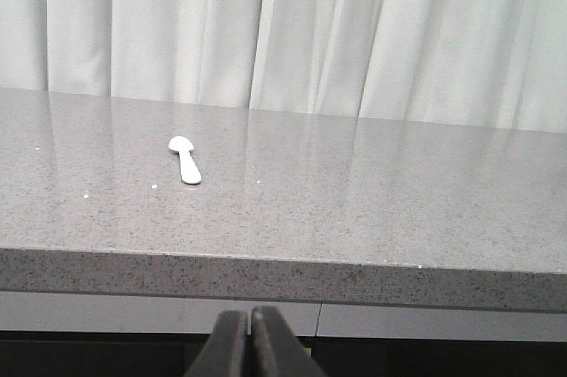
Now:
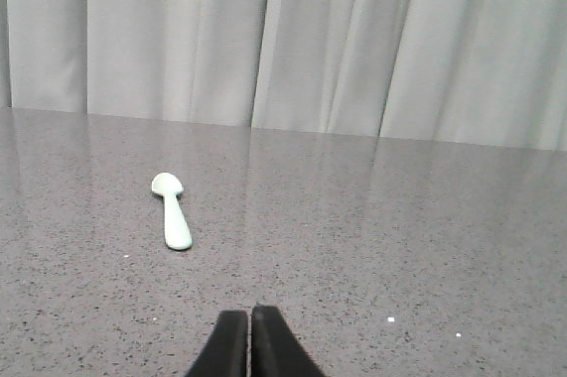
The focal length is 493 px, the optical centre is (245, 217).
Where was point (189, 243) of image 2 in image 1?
[199, 180]
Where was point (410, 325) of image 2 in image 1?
[351, 226]
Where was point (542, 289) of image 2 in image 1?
[455, 211]
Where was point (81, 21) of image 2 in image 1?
[107, 19]
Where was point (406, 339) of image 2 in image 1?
[346, 232]
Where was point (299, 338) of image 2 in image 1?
[273, 230]
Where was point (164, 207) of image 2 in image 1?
[179, 159]
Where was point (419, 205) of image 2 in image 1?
[378, 163]
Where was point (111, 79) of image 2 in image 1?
[131, 68]
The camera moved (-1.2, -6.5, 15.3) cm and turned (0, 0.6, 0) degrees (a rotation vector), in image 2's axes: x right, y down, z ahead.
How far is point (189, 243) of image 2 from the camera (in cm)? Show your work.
Same point in image 1: (199, 180)
Lens distortion: small
Without the rotation = (199, 180) rotated by (0, -0.6, 0) degrees = (194, 180)
Parallax in y = 180 - 243 = -63 px
Pixels from centre = 180 - 217 = -37 px
Depth = (focal length × move down - pixels from centre × move ahead) / parallax = (493 × (-6.5) - (-37) × 15.3) / (-63) = (-3204.5 - (-566.1)) / (-63) = -2638.4 / (-63) = 41.9 cm
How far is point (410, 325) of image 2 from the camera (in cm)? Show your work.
Same point in image 1: (351, 226)
Lens distortion: small
Without the rotation = (351, 226) rotated by (0, -0.6, 0) degrees = (346, 226)
Parallax in y = 226 - 325 = -99 px
Pixels from centre = 226 - 217 = 9 px
Depth = (focal length × move down - pixels from centre × move ahead) / parallax = (493 × (-6.5) - 9 × 15.3) / (-99) = (-3204.5 - 137.7) / (-99) = -3342.2 / (-99) = 33.8 cm
